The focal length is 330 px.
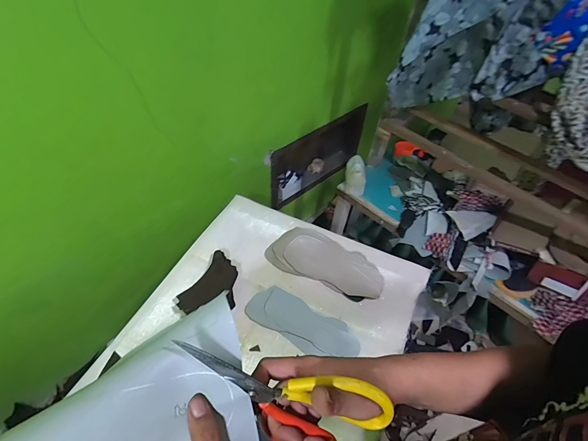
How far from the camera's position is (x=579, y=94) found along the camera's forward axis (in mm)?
680

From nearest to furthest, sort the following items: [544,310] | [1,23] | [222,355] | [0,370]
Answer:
1. [222,355]
2. [1,23]
3. [544,310]
4. [0,370]

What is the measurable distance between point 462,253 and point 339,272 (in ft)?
1.416

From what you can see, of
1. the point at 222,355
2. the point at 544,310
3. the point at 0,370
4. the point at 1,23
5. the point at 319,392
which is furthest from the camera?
the point at 0,370

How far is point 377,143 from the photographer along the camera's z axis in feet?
4.017

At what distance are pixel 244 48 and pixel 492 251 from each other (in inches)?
40.10

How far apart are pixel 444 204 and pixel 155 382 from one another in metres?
1.046

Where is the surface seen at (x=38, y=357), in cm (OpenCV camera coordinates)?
(-90.2, 48.2, 116.2)

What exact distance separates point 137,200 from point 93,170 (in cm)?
18.4

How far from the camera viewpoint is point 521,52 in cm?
73.1

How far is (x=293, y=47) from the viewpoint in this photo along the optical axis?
107.3 centimetres

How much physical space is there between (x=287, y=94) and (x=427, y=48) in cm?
55.7

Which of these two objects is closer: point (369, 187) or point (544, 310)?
point (544, 310)

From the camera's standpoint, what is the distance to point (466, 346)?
1437 mm

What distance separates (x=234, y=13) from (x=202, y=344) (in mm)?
1041

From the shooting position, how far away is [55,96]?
802 millimetres

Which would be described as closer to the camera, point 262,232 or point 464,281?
point 262,232

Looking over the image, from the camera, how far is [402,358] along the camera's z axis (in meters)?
0.347

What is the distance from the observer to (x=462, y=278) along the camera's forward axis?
1.047 meters

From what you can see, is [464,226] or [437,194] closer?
[464,226]

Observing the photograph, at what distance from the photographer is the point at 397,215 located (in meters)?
1.151

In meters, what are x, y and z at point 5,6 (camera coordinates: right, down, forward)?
(-0.585, -0.434, 0.669)

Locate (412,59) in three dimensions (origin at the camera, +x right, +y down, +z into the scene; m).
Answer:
(0.318, -0.434, 0.889)
